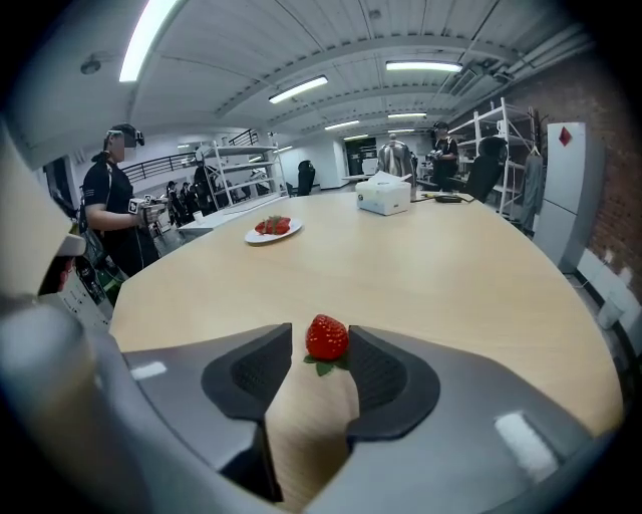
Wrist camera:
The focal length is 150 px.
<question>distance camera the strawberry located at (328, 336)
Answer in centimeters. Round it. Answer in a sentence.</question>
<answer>That's 10 centimeters.</answer>
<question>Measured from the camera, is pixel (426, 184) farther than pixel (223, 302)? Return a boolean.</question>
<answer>true</answer>
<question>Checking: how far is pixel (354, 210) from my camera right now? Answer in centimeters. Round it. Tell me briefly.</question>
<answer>Close to 45 centimeters.</answer>
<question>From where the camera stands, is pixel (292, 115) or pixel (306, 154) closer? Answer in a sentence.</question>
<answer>It looks like pixel (292, 115) is nearer.</answer>
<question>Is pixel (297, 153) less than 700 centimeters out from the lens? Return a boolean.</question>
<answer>true</answer>
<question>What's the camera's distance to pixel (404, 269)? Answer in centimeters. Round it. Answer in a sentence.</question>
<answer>The depth is 18 centimeters.</answer>
